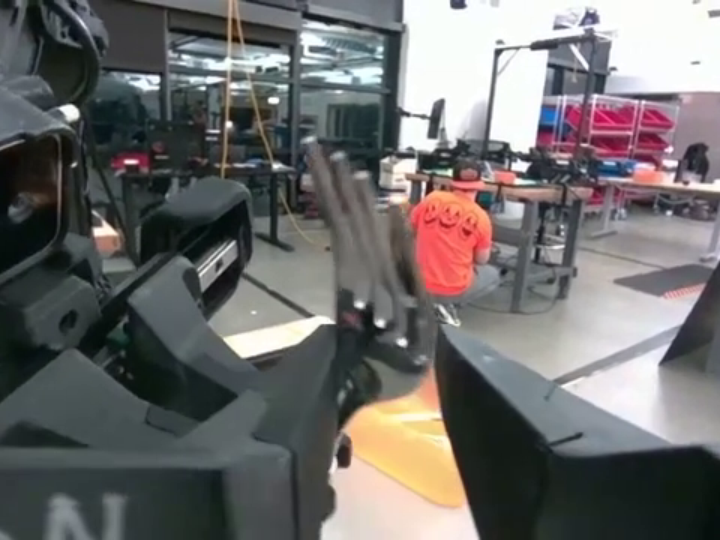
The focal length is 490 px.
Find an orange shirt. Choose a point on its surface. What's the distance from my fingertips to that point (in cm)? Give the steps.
Where the fingertips would meet: pixel (398, 347), depth ~ 10.9 cm
Orange shirt: pixel (449, 218), depth ~ 271.6 cm
Ahead = object depth - fingertip depth = 271.6 - 10.9 = 260.7 cm
Right of the fingertips ~ 53.6 cm
Down from the fingertips ~ -27.8 cm
Straight-line distance = sqrt(ahead**2 + right**2 + down**2) = sqrt(260.7**2 + 53.6**2 + (-27.8)**2) = 267.6 cm
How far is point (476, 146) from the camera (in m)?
4.161
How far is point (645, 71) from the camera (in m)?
5.397
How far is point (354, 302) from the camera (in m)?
0.108
